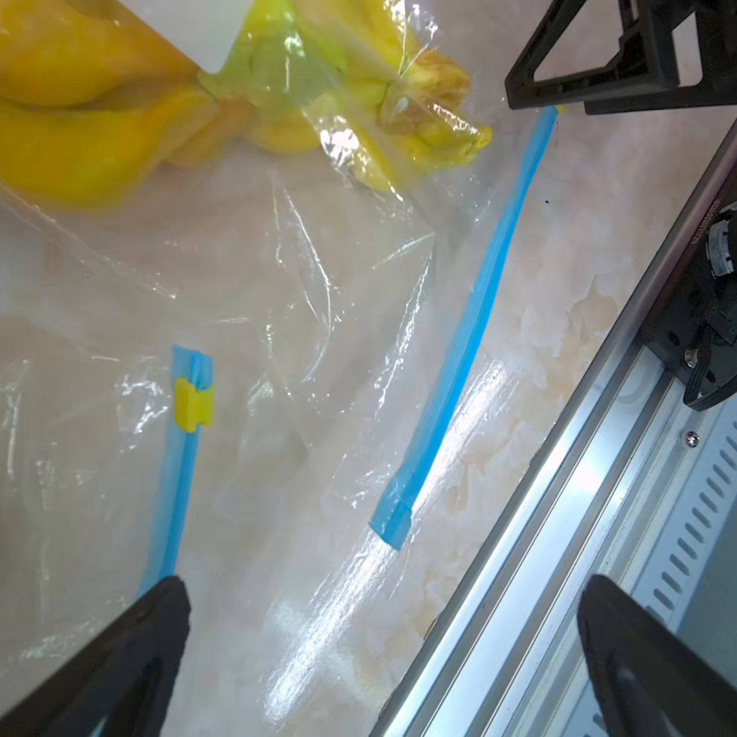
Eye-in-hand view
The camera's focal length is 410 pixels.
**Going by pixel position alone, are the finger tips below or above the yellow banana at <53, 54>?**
below

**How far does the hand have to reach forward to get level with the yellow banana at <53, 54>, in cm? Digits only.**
12.5

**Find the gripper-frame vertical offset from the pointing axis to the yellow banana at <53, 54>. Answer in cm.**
up 11.4

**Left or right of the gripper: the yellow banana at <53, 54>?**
left

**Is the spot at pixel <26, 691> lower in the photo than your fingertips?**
yes

